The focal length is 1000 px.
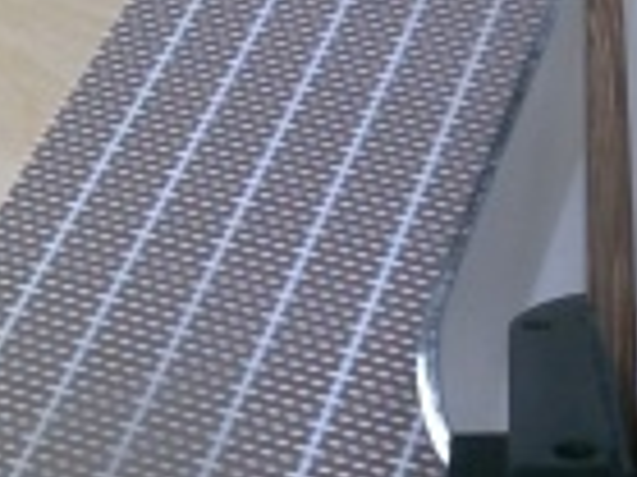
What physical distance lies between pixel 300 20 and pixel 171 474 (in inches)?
3.13

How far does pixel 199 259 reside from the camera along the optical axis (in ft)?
0.513

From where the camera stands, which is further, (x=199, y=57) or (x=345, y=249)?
(x=199, y=57)

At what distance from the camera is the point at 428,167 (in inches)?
6.11

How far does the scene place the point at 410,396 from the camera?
0.448 feet

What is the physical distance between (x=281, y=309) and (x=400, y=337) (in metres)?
0.018

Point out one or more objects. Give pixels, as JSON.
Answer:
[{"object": "single chopstick", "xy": [611, 48]}]

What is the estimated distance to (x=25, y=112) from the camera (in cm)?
18.0

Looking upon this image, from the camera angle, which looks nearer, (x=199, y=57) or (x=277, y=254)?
(x=277, y=254)

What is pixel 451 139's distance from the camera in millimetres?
157

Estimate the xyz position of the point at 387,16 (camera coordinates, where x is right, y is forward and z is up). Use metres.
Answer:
(0.012, 0.172, 0.037)

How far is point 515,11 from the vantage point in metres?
0.167

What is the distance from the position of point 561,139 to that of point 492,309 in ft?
0.106

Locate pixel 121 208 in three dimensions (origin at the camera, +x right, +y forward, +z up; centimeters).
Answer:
(-2.9, 16.4, 0.4)

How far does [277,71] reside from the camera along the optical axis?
172 mm

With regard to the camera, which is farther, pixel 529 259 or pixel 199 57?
pixel 199 57

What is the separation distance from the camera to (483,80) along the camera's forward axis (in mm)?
161
